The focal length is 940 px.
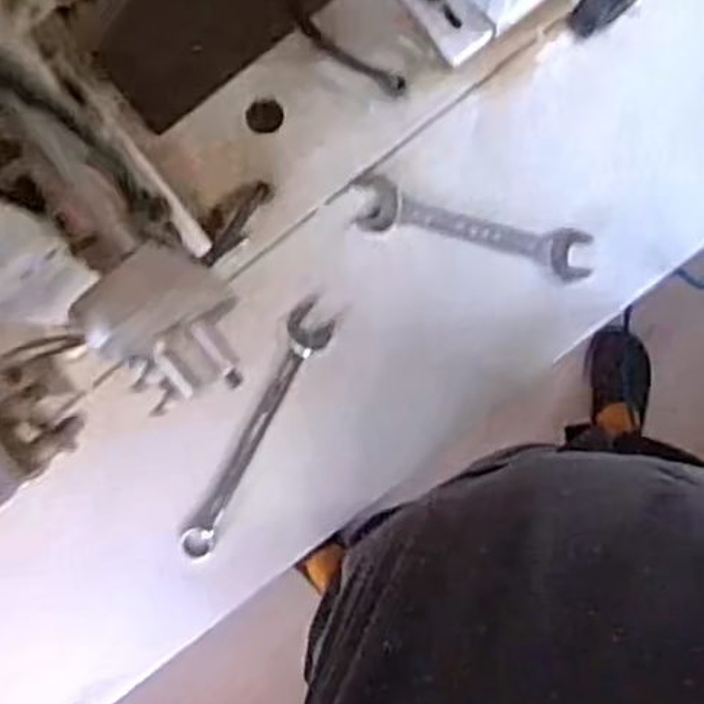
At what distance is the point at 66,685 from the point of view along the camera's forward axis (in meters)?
0.98

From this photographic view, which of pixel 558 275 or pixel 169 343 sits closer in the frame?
pixel 169 343

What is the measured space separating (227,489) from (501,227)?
0.38 meters

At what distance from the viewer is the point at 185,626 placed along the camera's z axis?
37.75 inches

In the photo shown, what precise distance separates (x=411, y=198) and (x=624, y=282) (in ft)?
0.75

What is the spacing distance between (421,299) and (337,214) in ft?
0.39

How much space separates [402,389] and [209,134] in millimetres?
315

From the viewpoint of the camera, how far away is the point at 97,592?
0.95 metres

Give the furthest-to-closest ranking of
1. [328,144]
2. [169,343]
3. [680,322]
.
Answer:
[680,322] > [328,144] > [169,343]

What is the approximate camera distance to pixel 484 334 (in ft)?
3.09

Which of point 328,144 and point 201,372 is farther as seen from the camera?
point 328,144

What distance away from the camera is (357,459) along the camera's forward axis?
0.95 metres

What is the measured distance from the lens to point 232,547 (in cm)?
94.1

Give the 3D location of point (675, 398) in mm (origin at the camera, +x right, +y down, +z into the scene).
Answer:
(552, 79, 1577)

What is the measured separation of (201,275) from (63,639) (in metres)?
0.49

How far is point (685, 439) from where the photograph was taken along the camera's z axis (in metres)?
1.57

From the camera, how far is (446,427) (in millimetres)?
946

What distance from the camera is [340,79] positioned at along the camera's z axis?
3.032ft

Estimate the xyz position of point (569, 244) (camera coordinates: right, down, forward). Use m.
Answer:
(0.215, -0.106, 0.925)

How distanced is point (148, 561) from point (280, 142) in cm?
43.5

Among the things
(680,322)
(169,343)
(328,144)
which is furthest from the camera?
(680,322)

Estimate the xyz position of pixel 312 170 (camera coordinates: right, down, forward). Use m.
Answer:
(-0.038, -0.178, 0.934)
